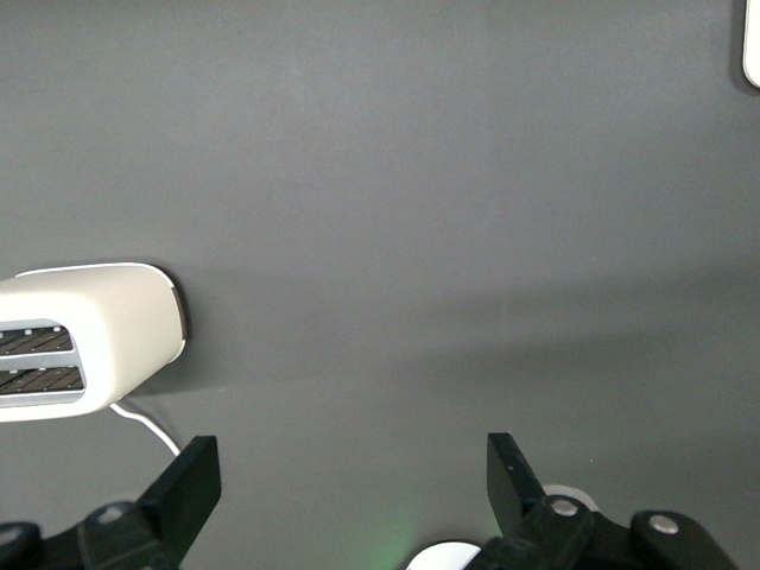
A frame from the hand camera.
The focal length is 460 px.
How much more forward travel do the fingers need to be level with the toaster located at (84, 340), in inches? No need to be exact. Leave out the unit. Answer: 11
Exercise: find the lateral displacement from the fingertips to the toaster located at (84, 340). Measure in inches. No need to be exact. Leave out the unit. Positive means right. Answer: -11
